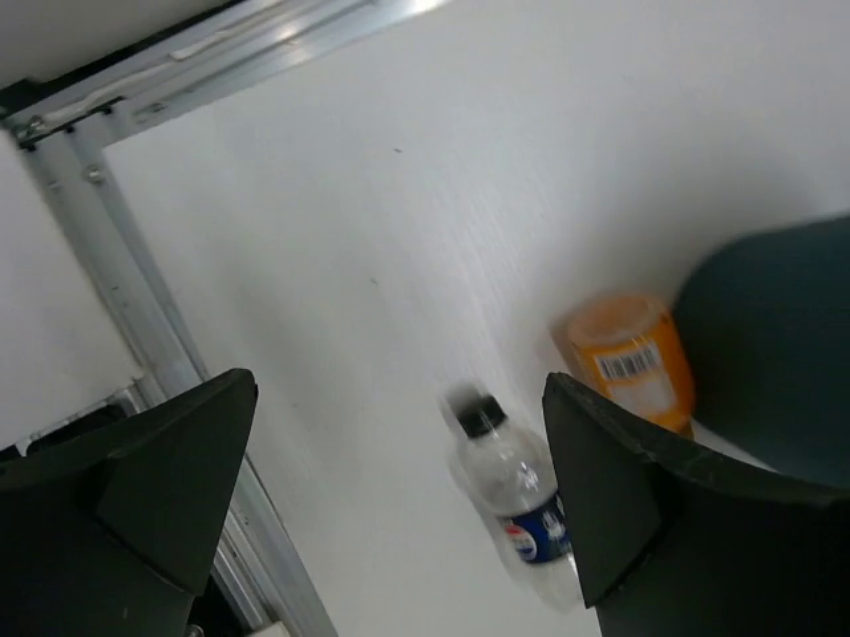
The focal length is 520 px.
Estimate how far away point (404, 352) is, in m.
0.380
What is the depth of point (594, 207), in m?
0.377
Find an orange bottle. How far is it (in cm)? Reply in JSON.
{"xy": [624, 341], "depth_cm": 31.7}
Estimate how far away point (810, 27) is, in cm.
37.3
